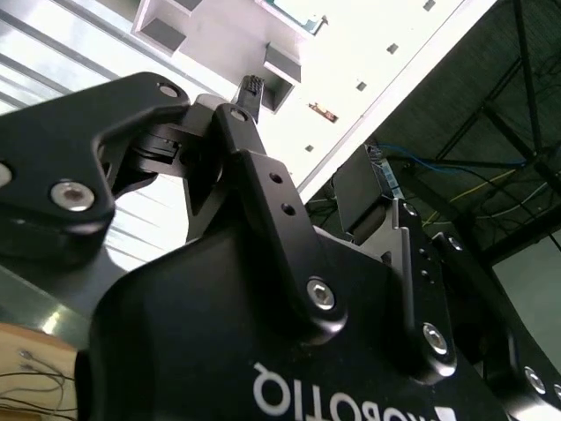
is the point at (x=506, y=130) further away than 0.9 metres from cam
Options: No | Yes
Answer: Yes
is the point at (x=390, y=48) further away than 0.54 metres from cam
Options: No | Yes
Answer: No
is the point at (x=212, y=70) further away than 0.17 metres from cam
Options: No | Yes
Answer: Yes
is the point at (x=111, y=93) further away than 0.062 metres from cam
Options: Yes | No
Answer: Yes
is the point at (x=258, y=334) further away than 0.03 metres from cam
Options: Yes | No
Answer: Yes
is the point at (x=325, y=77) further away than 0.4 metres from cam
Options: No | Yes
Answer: No
